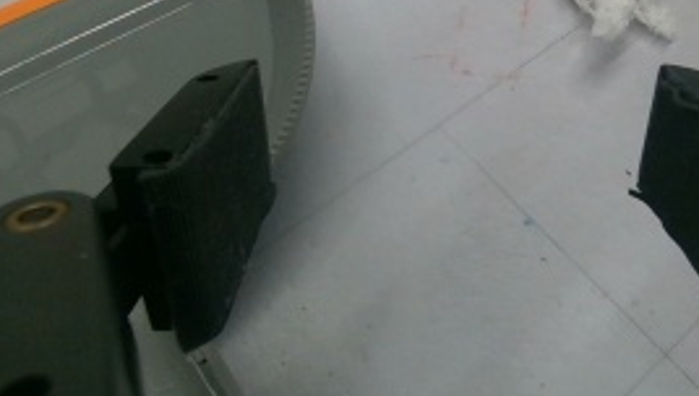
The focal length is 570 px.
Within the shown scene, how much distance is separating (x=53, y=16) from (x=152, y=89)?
0.054 m

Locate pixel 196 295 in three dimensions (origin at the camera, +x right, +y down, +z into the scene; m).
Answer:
(-0.022, 0.014, 0.087)

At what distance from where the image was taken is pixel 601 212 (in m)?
0.160

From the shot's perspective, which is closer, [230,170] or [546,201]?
[230,170]

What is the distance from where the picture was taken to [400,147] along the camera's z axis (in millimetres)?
179

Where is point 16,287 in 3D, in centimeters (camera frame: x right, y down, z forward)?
(-3.7, 1.0, 6.9)

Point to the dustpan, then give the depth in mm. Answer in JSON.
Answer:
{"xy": [63, 76], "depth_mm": 207}

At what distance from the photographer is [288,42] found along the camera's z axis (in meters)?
0.186

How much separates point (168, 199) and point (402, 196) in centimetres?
10.0

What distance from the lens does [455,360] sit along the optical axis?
0.149 metres

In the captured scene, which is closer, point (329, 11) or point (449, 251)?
point (449, 251)

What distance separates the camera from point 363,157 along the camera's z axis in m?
0.179

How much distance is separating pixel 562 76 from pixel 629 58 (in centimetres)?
2.5

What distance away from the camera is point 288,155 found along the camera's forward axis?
183mm

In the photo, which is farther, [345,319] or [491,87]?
[491,87]

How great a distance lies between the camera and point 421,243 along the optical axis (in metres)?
0.164

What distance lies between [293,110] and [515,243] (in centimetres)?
7.3

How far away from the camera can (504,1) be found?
0.200m
